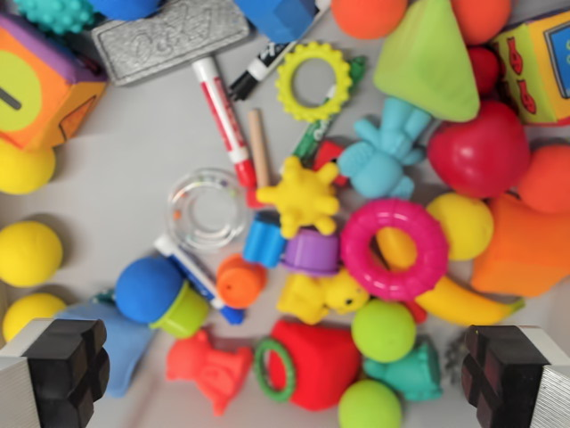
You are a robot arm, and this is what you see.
How far is the bin located at (x=125, y=197) from me, looking through this camera, in cm?
=> About 45.0 centimetres
Measure the straight-line distance from the surface at (x=196, y=69) to the bin located at (x=125, y=197). Give it in cm.
=> About 14.7 centimetres
Tell me the distance between the surface at (x=535, y=364) and the surface at (x=548, y=315). Give it in cm.
=> About 44.5 centimetres
How far from the camera would you say the surface at (x=301, y=138) is, in cm?
=> About 41.4 centimetres
depth from camera for the surface at (x=548, y=315)
Give it in cm.
=> About 47.2 centimetres
Tell me which of the surface at (x=535, y=364) and the surface at (x=196, y=69) is more distant from the lens.
=> The surface at (x=196, y=69)
How far from the camera would you say the surface at (x=121, y=176) is, in cm?
=> About 44.5 centimetres
Quick one: depth of the surface at (x=43, y=395), in cm?
=> About 9.2 centimetres
